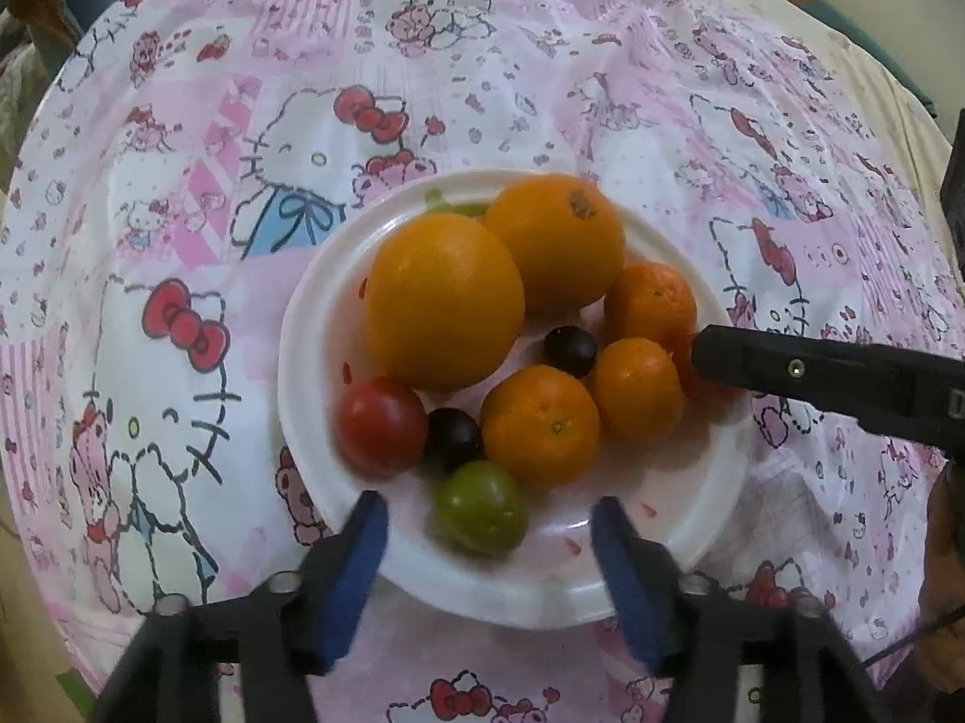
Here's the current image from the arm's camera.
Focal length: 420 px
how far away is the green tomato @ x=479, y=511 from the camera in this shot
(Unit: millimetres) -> Estimated at 126 millimetres.
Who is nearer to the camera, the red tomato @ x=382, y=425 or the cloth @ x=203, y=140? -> The red tomato is nearer.
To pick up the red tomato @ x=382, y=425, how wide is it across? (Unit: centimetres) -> 3.0 centimetres, roughly.
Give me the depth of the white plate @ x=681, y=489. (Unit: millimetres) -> Depth: 157 millimetres.
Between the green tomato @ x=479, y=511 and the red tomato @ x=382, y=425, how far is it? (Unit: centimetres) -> I'd say 4.0 centimetres.
